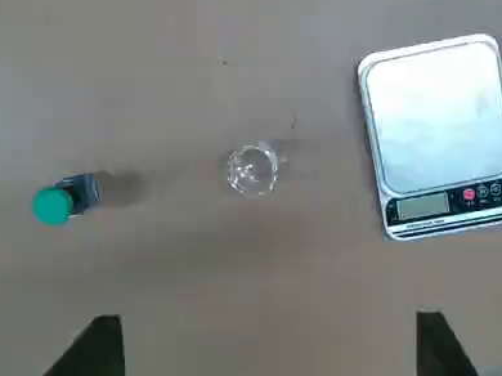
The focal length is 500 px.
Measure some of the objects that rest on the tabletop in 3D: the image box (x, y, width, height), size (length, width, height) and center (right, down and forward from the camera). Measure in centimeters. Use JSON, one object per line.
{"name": "bottle with green cap", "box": [32, 173, 70, 54], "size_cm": [3.8, 3.6, 7.4], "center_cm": [-19.0, 0.9, 54.8]}

